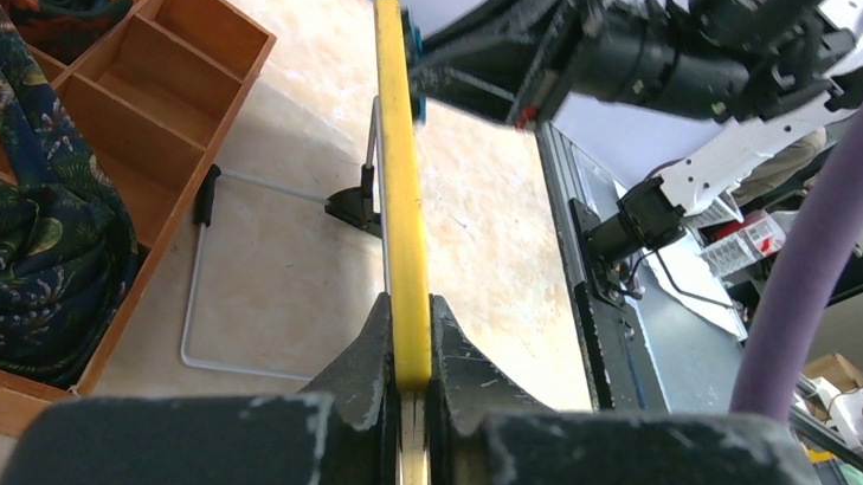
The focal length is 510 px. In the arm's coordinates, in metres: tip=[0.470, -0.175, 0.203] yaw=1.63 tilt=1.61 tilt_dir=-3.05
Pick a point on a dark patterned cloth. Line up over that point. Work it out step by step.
Dark patterned cloth: pixel (21, 256)
Going straight down, the gripper lands at: (212, 478)
Gap right in the image ≈ -0.112 m
Gap up in the image ≈ 0.042 m
Image right, in the arm's axes = (cos(yaw), sin(yaw)) = (cos(1.63), sin(1.63)) = (-0.059, 0.998)
Image up, in the arm's axes = (-sin(yaw), cos(yaw)) = (-0.998, -0.059)
Move = gap right * image right + gap up * image up = -0.112 * (-0.059, 0.998) + 0.042 * (-0.998, -0.059) = (-0.035, -0.114) m
Target = tip + move = (0.470, -0.175) + (-0.035, -0.114) = (0.435, -0.289) m
Distance to move = sqrt((-0.035)^2 + (-0.114)^2) = 0.119 m
Lined up already (within 0.02 m)? 0.119 >= 0.02, so no
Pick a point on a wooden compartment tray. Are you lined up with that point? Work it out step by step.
Wooden compartment tray: pixel (154, 88)
Going straight down, the gripper lands at: (212, 478)
Gap right in the image ≈ -0.117 m
Gap up in the image ≈ 0.244 m
Image right, in the arm's axes = (cos(yaw), sin(yaw)) = (cos(1.63), sin(1.63)) = (-0.059, 0.998)
Image up, in the arm's axes = (-sin(yaw), cos(yaw)) = (-0.998, -0.059)
Move = gap right * image right + gap up * image up = -0.117 * (-0.059, 0.998) + 0.244 * (-0.998, -0.059) = (-0.237, -0.131) m
Target = tip + move = (0.470, -0.175) + (-0.237, -0.131) = (0.233, -0.306) m
Distance to move = sqrt((-0.237)^2 + (-0.131)^2) = 0.271 m
Lined up (within 0.02 m)? 0.271 >= 0.02, so no
